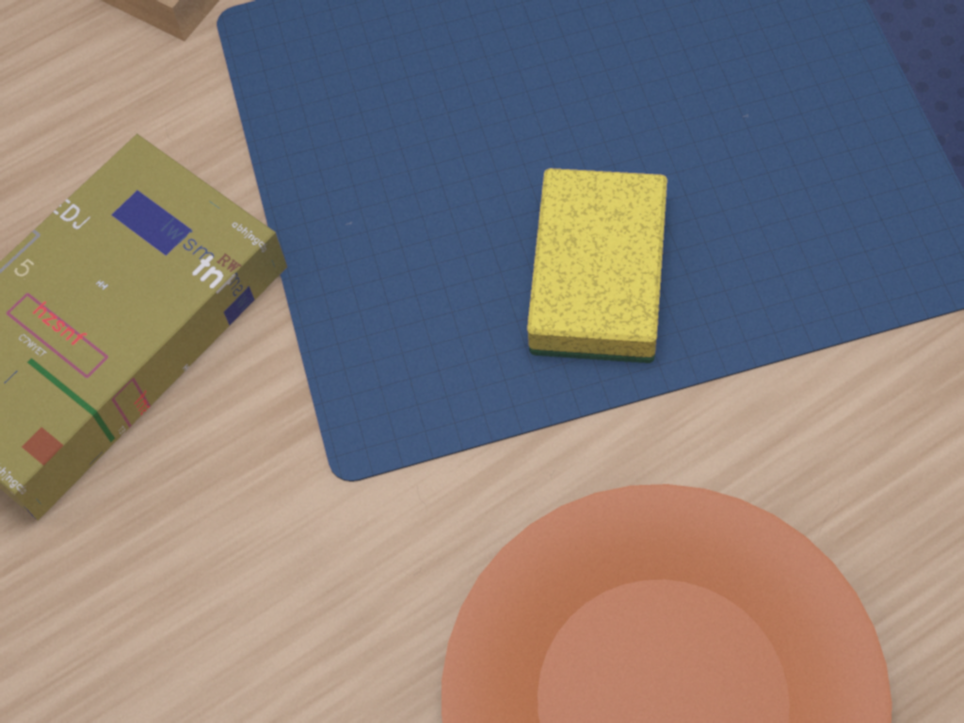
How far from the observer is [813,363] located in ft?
2.514

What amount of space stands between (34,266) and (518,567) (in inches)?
11.27

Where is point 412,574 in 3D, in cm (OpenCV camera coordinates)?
(-3.3, 10.0, 73.0)

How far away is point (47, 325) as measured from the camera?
2.491 feet

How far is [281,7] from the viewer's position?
0.887 metres

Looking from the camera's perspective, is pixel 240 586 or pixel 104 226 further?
pixel 104 226

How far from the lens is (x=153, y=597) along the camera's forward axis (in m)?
0.733

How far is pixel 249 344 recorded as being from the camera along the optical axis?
791 mm

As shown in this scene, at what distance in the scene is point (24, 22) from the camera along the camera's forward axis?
89.6cm

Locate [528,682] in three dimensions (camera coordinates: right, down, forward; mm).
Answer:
(21, 144, 697)

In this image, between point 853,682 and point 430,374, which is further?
point 430,374

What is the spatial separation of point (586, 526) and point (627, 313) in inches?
4.24

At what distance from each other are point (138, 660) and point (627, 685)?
22.6 centimetres

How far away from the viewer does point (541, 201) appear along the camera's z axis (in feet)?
2.583

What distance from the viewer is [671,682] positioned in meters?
0.695

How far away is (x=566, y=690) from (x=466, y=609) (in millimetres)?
57

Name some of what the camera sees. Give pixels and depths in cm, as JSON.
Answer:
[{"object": "box", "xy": [115, 312], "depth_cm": 76.0}]

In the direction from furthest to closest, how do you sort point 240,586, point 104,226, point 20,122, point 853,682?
1. point 20,122
2. point 104,226
3. point 240,586
4. point 853,682
